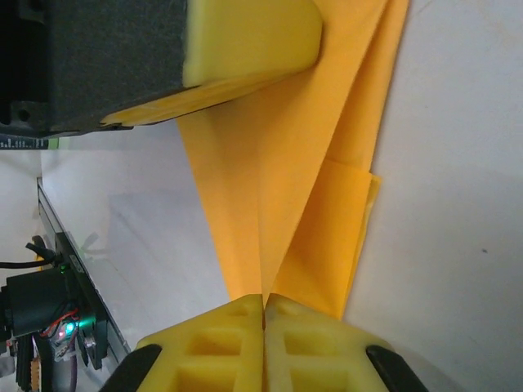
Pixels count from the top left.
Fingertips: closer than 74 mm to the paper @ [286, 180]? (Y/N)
Y
